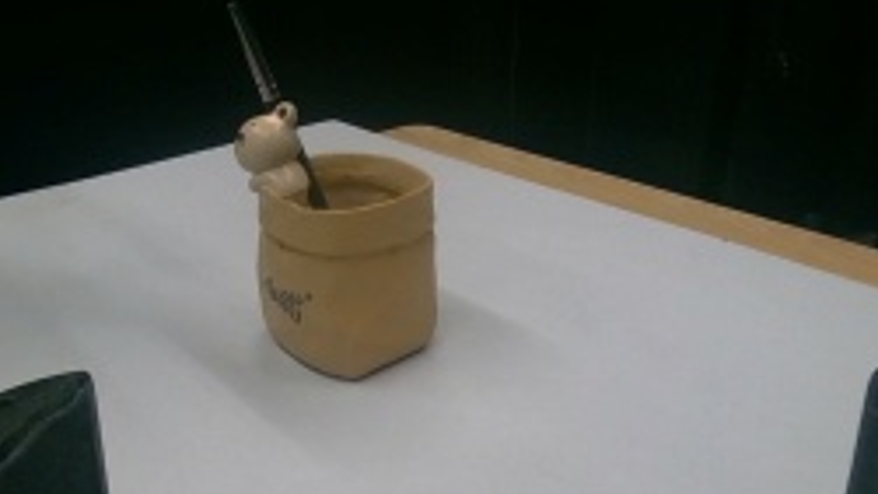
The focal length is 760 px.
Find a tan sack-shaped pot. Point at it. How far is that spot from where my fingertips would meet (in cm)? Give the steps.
Where the fingertips would meet: pixel (464, 391), depth ≈ 11.2 cm
Tan sack-shaped pot: pixel (348, 257), depth ≈ 30.1 cm
Ahead = object depth − fingertip depth = 30.1 − 11.2 = 18.9 cm
Right of the fingertips ≈ -3.1 cm
Down from the fingertips ≈ -4.2 cm
Distance = √(ahead² + right² + down²) = √(18.9² + (-3.1)² + (-4.2)²) = 19.6 cm
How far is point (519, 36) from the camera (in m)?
1.539
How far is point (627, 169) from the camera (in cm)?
162.0
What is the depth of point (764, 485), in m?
0.264
